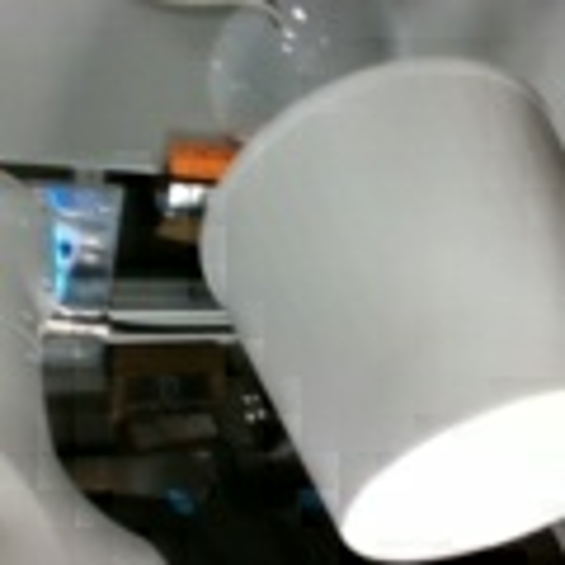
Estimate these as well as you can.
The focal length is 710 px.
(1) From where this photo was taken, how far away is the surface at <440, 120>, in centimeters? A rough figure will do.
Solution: around 29 cm
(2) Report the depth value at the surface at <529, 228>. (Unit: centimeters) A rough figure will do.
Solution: around 27 cm
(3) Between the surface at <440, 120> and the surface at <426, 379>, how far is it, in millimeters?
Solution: around 107 mm
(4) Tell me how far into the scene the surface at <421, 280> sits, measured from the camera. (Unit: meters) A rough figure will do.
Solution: around 0.26 m
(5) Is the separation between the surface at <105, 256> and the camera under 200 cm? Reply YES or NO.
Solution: YES
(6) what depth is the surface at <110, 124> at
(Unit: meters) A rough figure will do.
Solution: around 0.45 m
